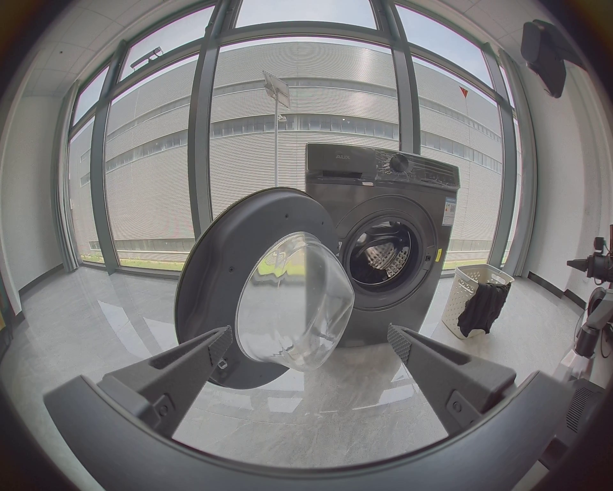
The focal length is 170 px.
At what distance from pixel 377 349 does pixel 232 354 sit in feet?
2.34

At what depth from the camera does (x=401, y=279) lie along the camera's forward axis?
0.61 metres

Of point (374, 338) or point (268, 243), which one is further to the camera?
point (374, 338)

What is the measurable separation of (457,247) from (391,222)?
1418mm

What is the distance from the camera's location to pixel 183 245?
122.2 cm

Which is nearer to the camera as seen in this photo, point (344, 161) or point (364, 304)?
point (344, 161)

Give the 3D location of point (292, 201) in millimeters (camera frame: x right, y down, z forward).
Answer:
(-23, -77, 285)

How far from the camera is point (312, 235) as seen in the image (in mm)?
359

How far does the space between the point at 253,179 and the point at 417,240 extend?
3.416 feet

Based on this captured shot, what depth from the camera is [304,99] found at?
36.38 inches

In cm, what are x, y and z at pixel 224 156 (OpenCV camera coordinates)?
(-58.7, -63.6, 102.7)

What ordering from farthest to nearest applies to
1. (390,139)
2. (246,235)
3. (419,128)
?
(390,139) > (419,128) > (246,235)

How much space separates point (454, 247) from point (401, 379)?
4.619 ft

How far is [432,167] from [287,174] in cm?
85.3

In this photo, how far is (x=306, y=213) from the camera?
1.063 feet

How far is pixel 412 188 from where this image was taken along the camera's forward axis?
18.62 inches

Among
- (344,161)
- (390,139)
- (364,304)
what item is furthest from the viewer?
(390,139)

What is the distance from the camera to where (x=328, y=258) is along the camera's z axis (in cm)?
35.5

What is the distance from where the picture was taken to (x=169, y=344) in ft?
2.10

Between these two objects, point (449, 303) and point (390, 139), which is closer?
point (449, 303)

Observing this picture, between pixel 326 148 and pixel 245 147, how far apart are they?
2.776 feet

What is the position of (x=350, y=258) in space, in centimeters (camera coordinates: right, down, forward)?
(15.3, 4.7, 56.5)

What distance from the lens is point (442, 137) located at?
921 millimetres
